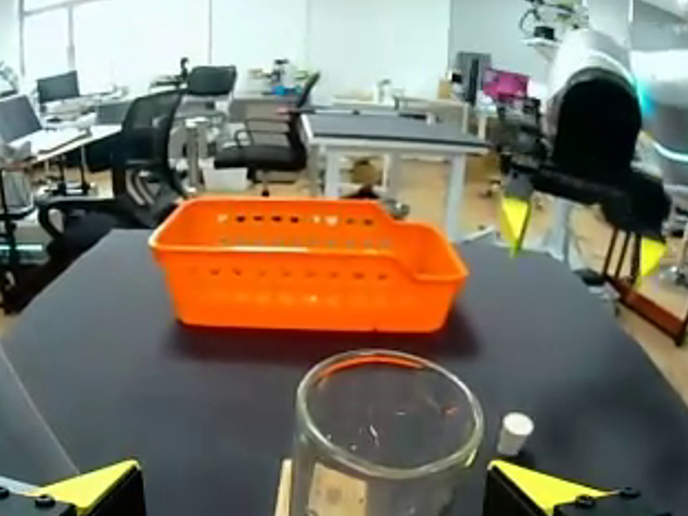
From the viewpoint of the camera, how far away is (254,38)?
15.216 ft

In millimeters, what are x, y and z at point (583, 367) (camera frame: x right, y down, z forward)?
(238, 102, 411)

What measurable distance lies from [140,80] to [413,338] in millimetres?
5457

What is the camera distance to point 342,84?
4.913m

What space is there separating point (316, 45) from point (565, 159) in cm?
496.6

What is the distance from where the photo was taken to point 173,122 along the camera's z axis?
1596 mm

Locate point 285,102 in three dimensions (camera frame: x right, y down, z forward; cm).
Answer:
(-45.2, -125.5, 360.4)

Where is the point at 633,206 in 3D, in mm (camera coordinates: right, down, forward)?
(226, -45, 314)

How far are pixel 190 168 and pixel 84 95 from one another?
3571 millimetres

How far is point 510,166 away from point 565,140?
0.173 ft

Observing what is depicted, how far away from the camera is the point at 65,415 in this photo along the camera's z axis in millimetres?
307

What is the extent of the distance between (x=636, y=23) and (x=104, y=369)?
6.592m

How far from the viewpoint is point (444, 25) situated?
15.536 ft

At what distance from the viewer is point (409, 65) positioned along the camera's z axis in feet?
16.038

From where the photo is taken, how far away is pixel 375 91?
3.618 metres

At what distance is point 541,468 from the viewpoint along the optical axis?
11.54 inches

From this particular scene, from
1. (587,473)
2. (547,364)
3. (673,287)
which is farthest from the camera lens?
(673,287)

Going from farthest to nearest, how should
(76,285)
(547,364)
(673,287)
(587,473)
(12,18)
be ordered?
(12,18)
(673,287)
(76,285)
(547,364)
(587,473)

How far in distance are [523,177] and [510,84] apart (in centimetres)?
495.3

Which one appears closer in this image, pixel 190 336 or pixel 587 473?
pixel 587 473

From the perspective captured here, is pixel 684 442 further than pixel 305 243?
No

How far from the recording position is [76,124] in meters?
2.004

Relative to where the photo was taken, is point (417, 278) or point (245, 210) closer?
point (417, 278)
